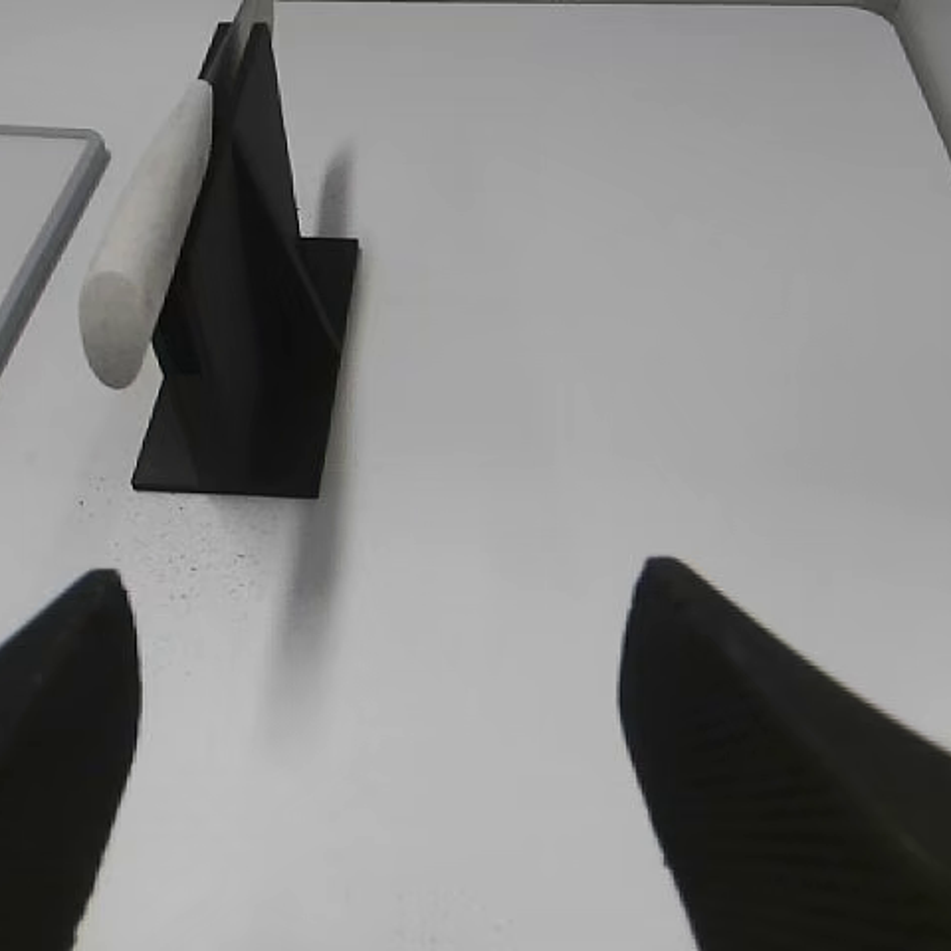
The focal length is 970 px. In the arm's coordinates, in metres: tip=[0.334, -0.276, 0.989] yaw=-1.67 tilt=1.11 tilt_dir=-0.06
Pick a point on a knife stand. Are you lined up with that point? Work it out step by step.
Knife stand: at (252, 317)
Going straight down, the gripper lands: below the image
Error right in the image ≈ -0.061 m
Error up in the image ≈ 0.230 m
Image right, in the arm's axes = (cos(yaw), sin(yaw)) = (cos(-1.67), sin(-1.67)) = (-0.099, -0.995)
Image up, in the arm's axes = (-sin(yaw), cos(yaw)) = (0.995, -0.099)
Move = error right · image right + error up · image up = -0.061 · (-0.099, -0.995) + 0.230 · (0.995, -0.099) = (0.235, 0.038) m
New position = tip + move = (0.334, -0.276) + (0.235, 0.038) = (0.569, -0.238) m
Distance to move = √(0.235² + 0.038²) = 0.238 m
Lined up (within 0.02 m)? 0.238 ≥ 0.02, so no
